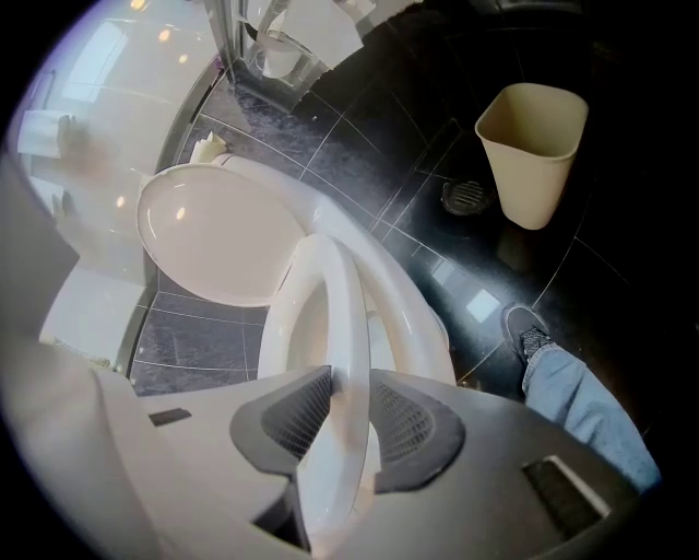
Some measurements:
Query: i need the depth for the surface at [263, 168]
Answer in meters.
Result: 0.368 m
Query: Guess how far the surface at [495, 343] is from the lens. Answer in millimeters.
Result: 367 mm
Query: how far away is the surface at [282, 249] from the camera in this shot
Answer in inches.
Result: 15.4 in
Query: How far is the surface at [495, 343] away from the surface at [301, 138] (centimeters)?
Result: 87.7 cm
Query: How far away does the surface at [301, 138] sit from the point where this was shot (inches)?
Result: 17.1 in
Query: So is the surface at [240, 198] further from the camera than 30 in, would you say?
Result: nope
